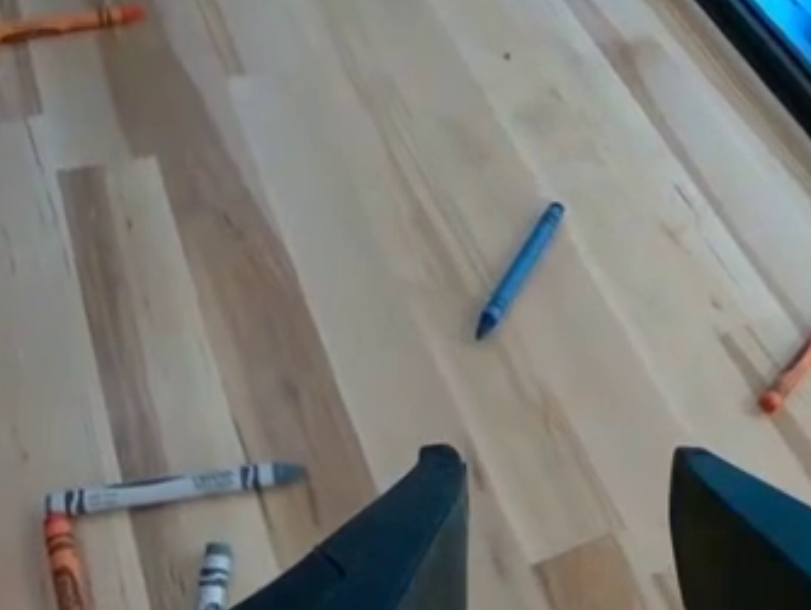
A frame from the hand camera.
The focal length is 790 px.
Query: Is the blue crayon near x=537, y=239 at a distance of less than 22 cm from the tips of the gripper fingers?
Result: No
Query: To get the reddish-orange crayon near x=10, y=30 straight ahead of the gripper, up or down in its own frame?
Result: Up
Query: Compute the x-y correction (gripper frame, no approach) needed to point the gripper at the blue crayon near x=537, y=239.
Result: Right 0.3 cm and down 3.2 cm
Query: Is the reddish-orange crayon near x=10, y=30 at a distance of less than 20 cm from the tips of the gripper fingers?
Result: No
